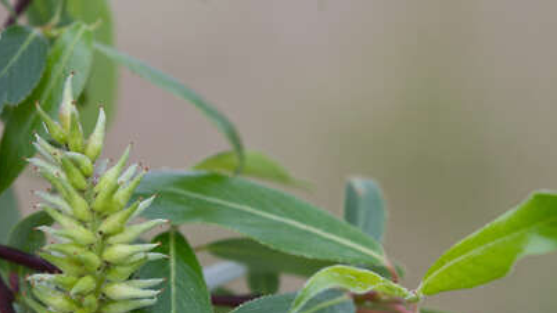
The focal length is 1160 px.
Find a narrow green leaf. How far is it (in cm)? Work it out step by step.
Location: (258, 215)
Endpoints: (144, 182), (383, 254)
Size in pixels = √((383 - 144)² + (254 - 182)²) = 250 px
Real size ≈ 3.6 cm
Depth = focal length × real size / size in pixels = 1160 × 3.6 / 250 = 16.7 cm
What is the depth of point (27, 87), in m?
0.160
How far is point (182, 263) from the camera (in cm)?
15.7
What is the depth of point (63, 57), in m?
0.166
